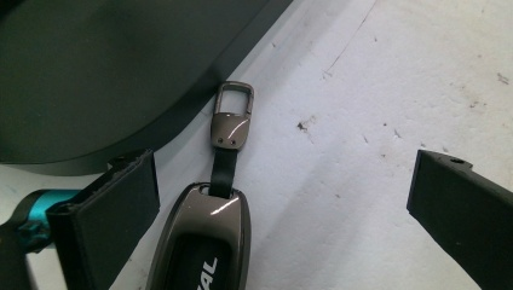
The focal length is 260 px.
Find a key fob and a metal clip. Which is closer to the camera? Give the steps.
Key fob: pixel (202, 254), depth ≈ 11.7 cm
Metal clip: pixel (230, 123), depth ≈ 14.2 cm
Comparison: 11.7 < 14.2
Closer to the camera: key fob
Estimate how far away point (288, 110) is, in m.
0.156
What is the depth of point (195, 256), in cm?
11.6
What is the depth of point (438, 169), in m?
0.081
